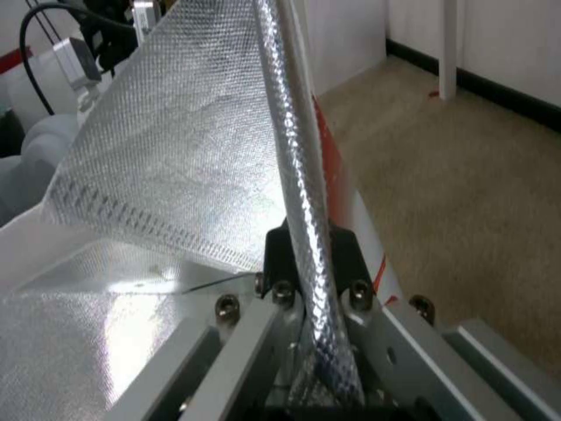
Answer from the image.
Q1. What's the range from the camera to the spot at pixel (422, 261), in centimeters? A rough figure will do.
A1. Relative to the camera, the spot at pixel (422, 261) sits at a depth of 67 centimeters.

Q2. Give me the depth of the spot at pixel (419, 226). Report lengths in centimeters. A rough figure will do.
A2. The distance from the camera to the spot at pixel (419, 226) is 73 centimeters.

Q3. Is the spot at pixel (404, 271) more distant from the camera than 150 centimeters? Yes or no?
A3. No.

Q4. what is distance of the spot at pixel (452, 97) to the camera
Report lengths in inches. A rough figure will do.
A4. The spot at pixel (452, 97) has a depth from the camera of 40 inches.

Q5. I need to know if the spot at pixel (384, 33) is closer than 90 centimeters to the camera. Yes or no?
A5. No.

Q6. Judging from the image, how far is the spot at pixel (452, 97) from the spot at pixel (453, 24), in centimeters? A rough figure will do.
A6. The distance from the spot at pixel (452, 97) to the spot at pixel (453, 24) is 19 centimeters.

